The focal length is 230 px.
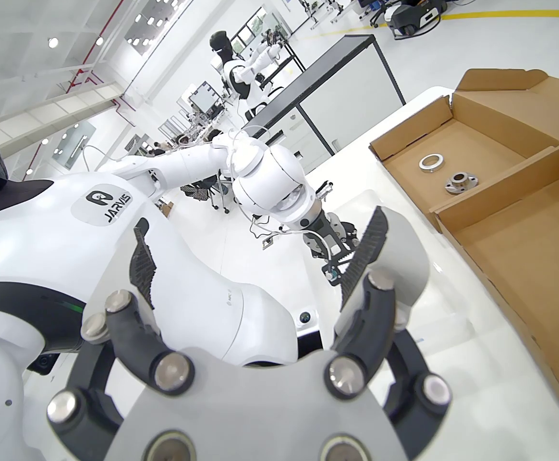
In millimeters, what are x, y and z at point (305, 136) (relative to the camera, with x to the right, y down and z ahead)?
(107, -426, 1032)

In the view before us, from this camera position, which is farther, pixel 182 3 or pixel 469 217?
pixel 182 3

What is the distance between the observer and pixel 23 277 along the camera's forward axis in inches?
9.23

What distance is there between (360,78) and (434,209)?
778mm

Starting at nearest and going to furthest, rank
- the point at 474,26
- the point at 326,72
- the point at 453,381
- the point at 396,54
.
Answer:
the point at 453,381 → the point at 326,72 → the point at 474,26 → the point at 396,54

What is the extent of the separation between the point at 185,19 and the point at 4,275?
5.90 m

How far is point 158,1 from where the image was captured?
12.591 feet

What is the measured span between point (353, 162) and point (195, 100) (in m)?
3.96

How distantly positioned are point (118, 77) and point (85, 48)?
84.8cm

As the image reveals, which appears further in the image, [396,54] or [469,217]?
[396,54]

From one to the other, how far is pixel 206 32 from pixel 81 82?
3054 mm

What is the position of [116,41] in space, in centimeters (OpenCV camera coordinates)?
(-347.0, -402.1, 422.2)

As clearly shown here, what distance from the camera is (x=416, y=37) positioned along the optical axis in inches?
103.49

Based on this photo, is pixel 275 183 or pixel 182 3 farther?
pixel 182 3

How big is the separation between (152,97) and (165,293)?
247.43 inches

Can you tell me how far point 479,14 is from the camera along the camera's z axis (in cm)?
205.7

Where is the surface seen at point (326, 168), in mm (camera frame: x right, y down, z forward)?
(165, -230, 856)

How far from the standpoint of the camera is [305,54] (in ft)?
12.72

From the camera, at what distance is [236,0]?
3900 millimetres

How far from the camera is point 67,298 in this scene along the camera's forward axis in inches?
10.11

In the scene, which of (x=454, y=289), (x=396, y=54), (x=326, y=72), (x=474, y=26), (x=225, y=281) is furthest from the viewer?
(x=396, y=54)

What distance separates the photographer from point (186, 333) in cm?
39.1

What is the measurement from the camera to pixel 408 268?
81 millimetres
